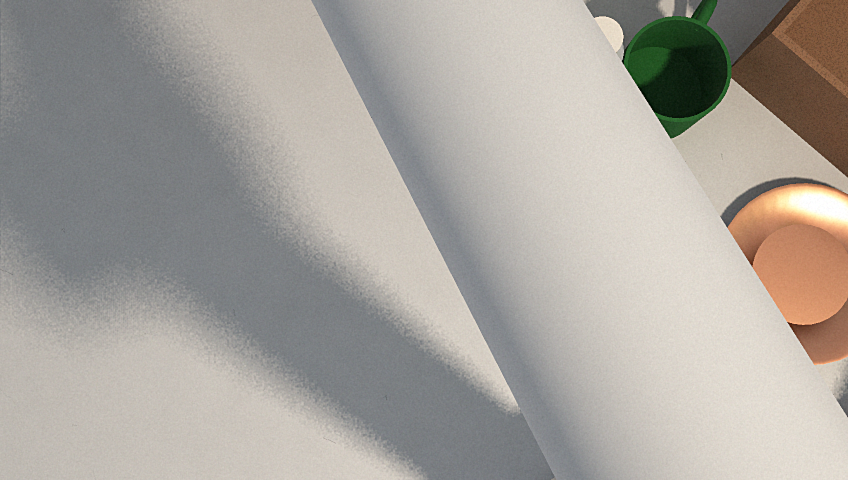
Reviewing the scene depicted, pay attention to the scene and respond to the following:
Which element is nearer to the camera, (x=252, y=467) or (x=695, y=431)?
(x=695, y=431)

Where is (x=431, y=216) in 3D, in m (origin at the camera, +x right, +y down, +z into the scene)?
(0.002, -0.007, 0.318)

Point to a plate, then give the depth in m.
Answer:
[802, 261], 0.889 m

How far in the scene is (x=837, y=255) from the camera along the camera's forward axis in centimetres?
89.0

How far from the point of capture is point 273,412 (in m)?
0.881

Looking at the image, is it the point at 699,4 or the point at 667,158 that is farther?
the point at 699,4

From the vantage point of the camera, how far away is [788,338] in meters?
0.280

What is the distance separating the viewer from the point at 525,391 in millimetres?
293

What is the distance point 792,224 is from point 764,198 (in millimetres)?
35

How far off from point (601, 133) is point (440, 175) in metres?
0.047

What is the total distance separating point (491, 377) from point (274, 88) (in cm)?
30.1

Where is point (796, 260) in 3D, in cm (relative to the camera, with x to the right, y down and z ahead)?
(30.8, 1.7, 88.9)

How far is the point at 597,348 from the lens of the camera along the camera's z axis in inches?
10.74

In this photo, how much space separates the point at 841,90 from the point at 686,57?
0.150 meters

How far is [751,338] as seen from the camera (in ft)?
0.888

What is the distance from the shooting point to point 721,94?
2.694 ft

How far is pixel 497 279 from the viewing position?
0.293 meters
